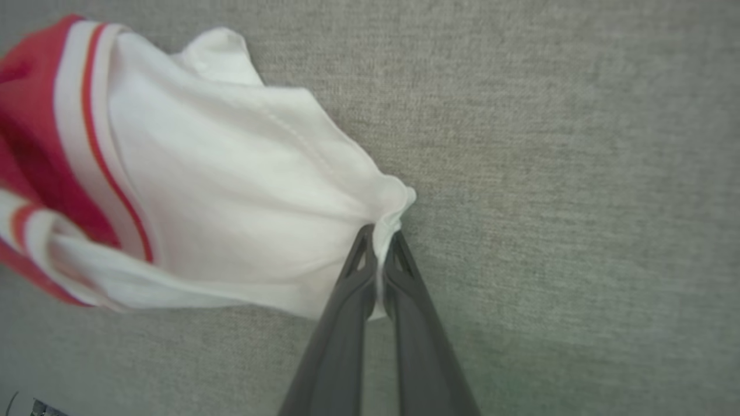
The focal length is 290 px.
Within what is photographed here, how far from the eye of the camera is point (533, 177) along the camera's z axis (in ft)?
0.27

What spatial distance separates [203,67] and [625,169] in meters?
0.13

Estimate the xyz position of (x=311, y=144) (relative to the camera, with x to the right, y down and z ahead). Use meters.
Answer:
(-0.018, -0.020, 0.091)

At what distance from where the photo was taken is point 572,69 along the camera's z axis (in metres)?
0.08

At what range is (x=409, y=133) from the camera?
3.47 inches

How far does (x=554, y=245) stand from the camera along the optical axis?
0.276 feet

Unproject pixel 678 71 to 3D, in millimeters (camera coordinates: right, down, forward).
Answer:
(84, -37, 73)

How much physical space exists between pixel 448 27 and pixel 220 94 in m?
0.07

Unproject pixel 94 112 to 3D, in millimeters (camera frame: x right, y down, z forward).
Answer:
(-94, -33, 93)

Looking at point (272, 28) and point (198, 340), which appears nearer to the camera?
point (272, 28)

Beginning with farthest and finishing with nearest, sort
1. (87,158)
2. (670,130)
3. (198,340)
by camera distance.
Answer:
(198,340) > (87,158) > (670,130)

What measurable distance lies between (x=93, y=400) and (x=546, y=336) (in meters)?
0.22

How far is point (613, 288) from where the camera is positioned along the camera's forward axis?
0.271 feet

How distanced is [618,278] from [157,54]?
6.40 inches

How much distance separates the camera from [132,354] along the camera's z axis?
132mm

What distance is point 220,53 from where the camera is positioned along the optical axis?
0.303 ft

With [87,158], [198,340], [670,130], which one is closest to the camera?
[670,130]

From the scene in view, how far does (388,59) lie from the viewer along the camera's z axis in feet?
0.28

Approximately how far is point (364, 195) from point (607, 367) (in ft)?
0.31

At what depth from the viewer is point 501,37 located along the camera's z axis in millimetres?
81

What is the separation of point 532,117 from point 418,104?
33 millimetres

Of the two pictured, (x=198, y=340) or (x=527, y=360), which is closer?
(x=527, y=360)

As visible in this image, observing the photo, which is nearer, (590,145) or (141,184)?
(590,145)
